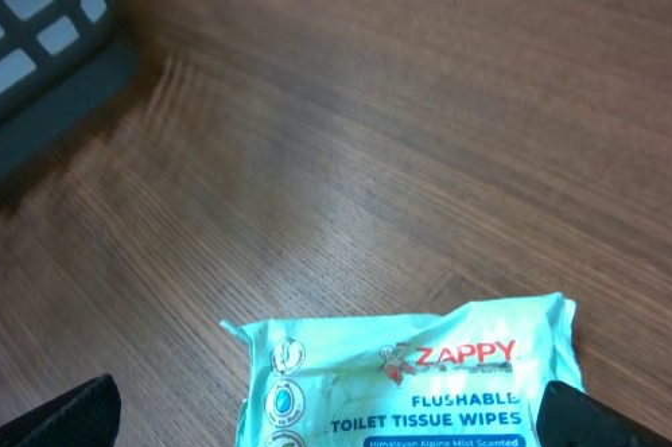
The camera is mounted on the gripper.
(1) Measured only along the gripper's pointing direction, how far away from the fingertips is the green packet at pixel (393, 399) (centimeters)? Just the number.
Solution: 3.9
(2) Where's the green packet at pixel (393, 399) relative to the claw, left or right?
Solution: right
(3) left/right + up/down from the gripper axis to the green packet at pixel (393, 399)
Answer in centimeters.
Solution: right by 2.2 and down by 3.7
